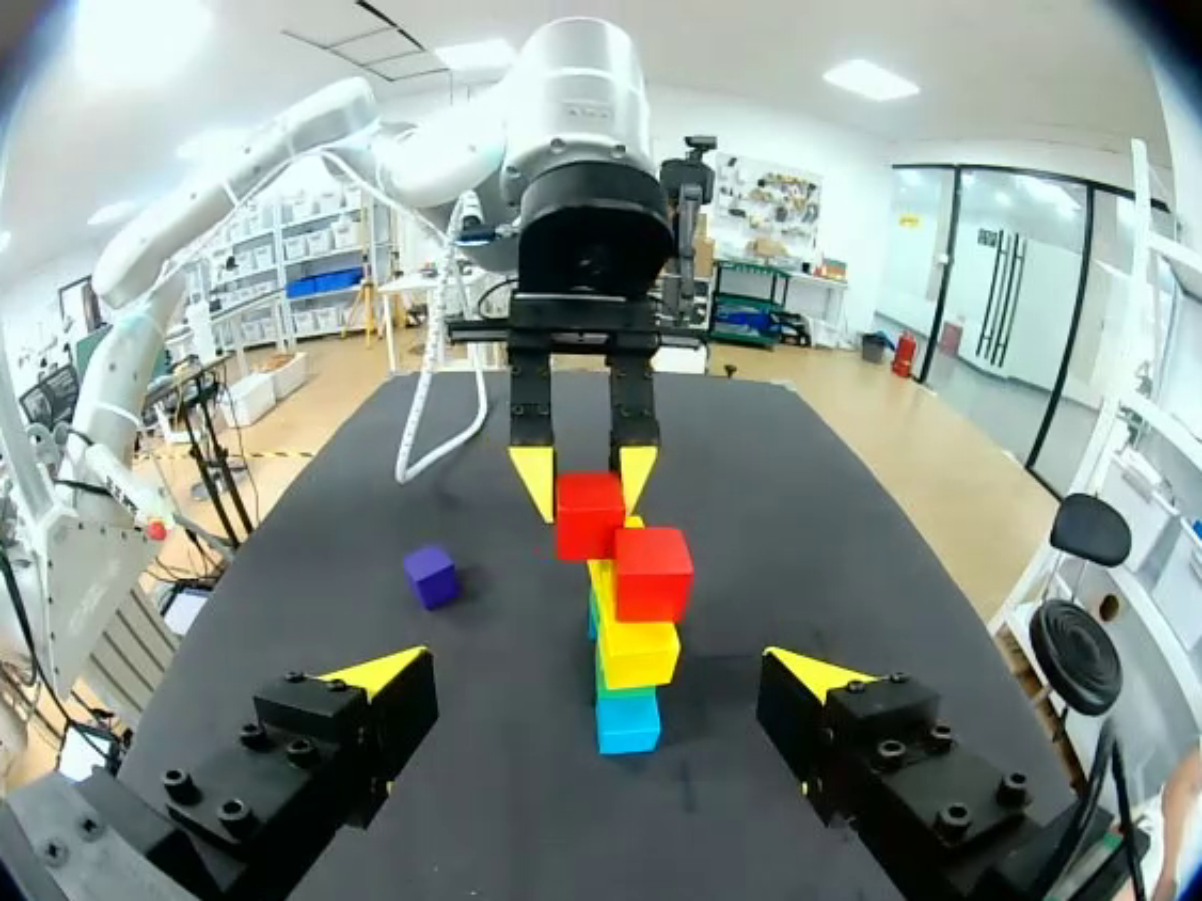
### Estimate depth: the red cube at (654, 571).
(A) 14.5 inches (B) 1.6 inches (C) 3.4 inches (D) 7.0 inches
(D)

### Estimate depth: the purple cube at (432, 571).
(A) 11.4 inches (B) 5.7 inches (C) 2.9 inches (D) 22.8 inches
(A)

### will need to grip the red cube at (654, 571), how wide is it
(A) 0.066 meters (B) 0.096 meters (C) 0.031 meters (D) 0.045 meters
(C)

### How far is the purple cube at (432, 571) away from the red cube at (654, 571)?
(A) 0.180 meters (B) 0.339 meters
(A)

